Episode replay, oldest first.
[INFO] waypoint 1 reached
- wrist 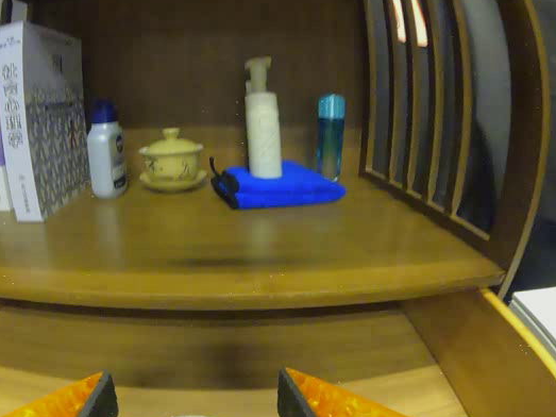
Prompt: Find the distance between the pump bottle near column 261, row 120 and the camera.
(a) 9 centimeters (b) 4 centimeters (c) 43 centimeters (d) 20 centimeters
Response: (c)

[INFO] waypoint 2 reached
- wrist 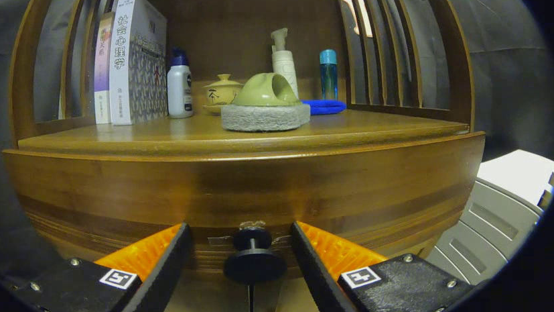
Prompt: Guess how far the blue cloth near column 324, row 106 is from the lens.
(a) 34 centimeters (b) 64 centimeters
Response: (a)

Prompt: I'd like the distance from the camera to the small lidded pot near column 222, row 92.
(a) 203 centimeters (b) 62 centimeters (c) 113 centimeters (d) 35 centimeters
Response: (d)

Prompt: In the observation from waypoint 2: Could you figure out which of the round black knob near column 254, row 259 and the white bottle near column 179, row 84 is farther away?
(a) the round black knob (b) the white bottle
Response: (b)

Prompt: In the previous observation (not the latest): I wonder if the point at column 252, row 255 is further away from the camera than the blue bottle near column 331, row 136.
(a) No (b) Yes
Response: (a)

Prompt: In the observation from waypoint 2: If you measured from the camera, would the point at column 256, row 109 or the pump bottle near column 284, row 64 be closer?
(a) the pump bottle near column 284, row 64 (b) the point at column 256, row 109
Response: (b)

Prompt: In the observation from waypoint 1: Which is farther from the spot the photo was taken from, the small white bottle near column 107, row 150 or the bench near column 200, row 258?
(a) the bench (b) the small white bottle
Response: (b)

